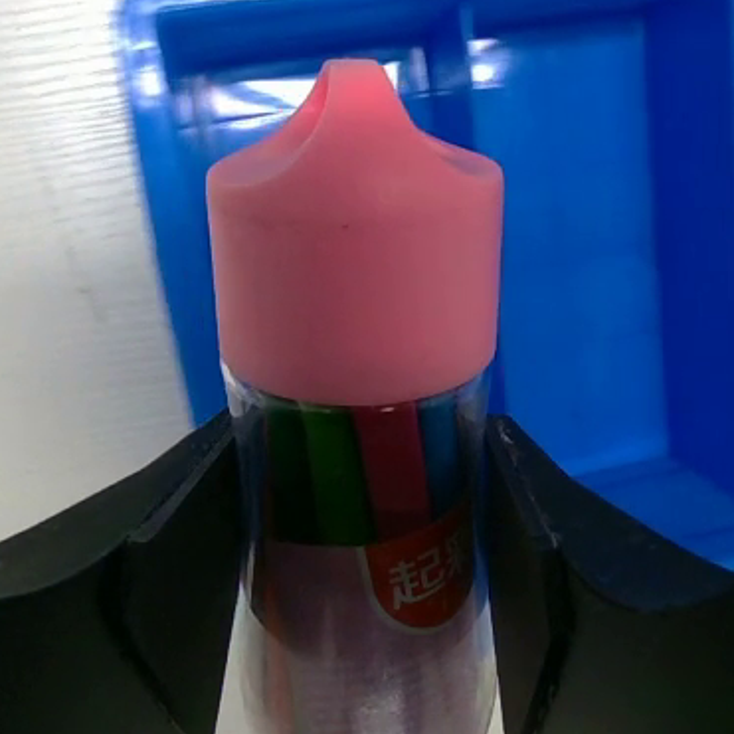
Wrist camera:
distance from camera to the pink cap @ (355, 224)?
93mm
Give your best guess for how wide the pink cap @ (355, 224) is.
38mm
